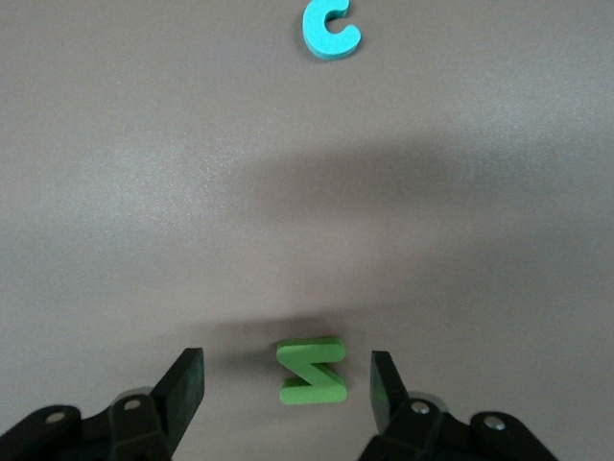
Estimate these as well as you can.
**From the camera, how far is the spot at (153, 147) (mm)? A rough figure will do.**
Approximately 166 millimetres

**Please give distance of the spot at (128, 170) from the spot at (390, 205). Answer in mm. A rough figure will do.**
Approximately 120 millimetres

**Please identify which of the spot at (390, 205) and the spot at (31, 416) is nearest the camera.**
The spot at (31, 416)

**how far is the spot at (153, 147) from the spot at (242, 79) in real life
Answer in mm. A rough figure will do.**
Approximately 50 millimetres

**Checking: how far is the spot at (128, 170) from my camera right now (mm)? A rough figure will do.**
Approximately 167 millimetres

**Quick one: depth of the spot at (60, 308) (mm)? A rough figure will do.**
Approximately 176 millimetres

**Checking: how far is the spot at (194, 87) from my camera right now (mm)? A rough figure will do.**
Approximately 163 millimetres

